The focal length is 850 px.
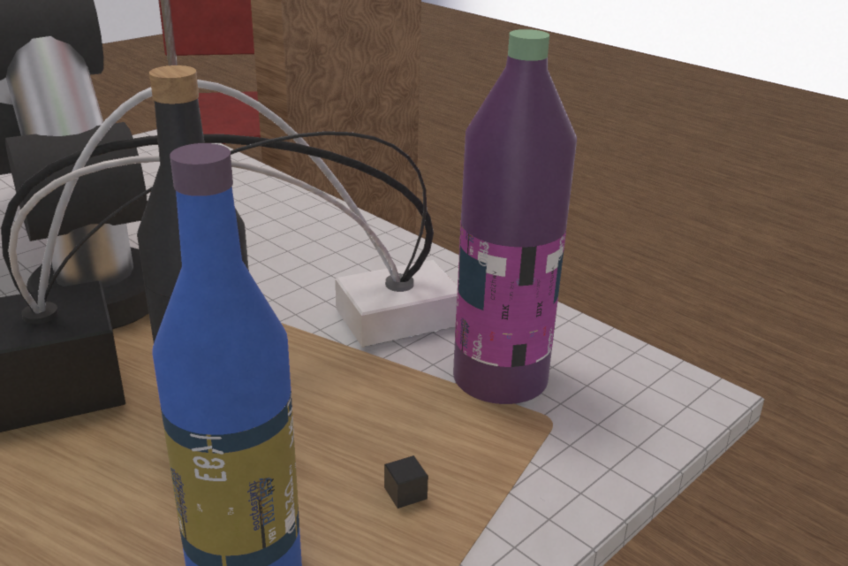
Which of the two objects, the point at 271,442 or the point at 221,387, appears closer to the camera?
the point at 221,387

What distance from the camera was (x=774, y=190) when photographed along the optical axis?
3.38 metres

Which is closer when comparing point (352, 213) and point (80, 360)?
point (80, 360)

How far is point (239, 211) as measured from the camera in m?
1.09

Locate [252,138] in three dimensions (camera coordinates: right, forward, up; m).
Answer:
(-0.142, 0.703, 0.119)

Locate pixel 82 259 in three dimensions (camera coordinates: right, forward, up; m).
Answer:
(-0.329, 0.820, 0.023)

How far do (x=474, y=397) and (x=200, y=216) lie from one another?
0.39 meters

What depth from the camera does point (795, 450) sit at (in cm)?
200.1

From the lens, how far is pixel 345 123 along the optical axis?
6.025ft

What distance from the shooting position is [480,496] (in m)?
0.65

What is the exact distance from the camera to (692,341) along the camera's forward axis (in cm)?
240.1

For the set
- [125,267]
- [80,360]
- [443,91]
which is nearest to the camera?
[80,360]

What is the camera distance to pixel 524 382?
743mm

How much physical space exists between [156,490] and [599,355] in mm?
423

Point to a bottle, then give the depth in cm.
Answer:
(513, 229), 66.8 cm

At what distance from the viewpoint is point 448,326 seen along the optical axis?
853 millimetres

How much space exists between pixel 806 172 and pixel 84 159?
3473 millimetres

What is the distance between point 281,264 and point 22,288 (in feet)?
1.09
